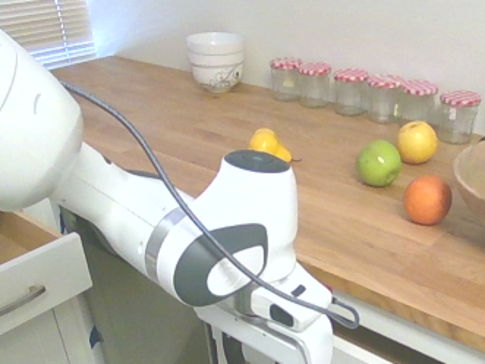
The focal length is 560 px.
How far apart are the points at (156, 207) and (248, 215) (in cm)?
9.1
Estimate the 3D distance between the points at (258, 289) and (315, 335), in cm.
8.1
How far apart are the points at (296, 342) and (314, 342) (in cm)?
3.4
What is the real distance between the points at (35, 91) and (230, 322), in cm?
42.4
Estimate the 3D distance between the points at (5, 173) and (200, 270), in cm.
20.3
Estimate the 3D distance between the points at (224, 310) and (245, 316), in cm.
3.7
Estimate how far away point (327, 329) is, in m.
0.640
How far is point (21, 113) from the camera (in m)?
0.337
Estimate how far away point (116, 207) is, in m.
0.567
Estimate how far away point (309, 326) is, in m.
0.627
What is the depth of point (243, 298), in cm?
63.3
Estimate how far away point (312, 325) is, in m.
0.629
